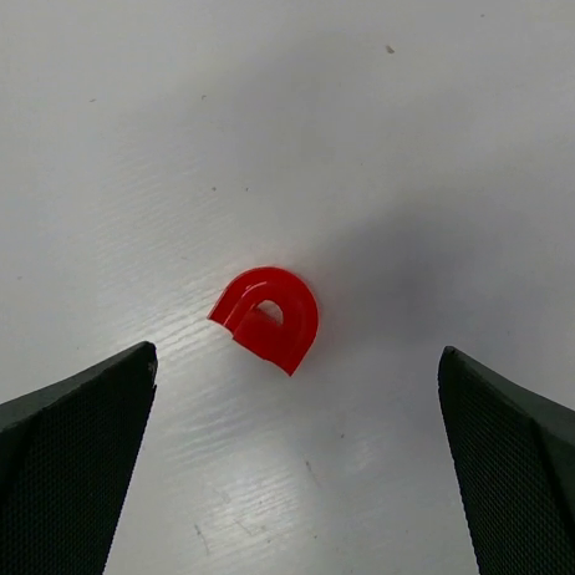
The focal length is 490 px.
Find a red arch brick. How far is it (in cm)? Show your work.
Pixel: (270, 319)
Edges: (228, 284), (314, 339)
Size in pixels = sqrt((314 - 228)**2 + (339 - 284)**2) = 102 px
Physical size ~ 4.9 cm
Depth = focal length * physical size / size in pixels = 490 * 4.9 / 102 = 23.5 cm
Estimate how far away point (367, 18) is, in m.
0.231
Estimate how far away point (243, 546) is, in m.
0.239
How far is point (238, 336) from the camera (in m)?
0.225
